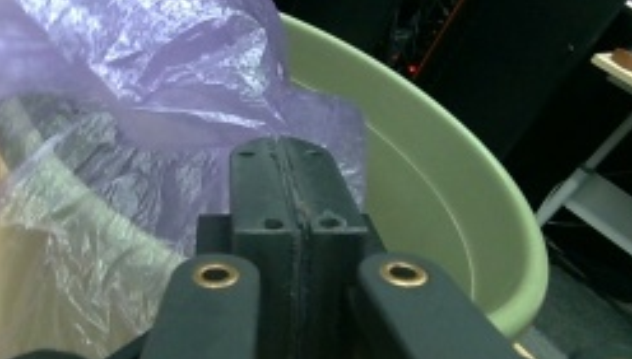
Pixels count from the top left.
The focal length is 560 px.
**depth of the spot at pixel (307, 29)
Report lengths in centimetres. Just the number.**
30.1

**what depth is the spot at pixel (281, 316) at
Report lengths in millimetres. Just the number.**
81

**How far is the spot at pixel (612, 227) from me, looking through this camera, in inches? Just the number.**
73.8

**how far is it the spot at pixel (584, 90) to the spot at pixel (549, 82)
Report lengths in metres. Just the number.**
0.155

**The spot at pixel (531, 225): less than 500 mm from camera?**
Yes.

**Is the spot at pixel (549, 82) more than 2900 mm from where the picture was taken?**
No.

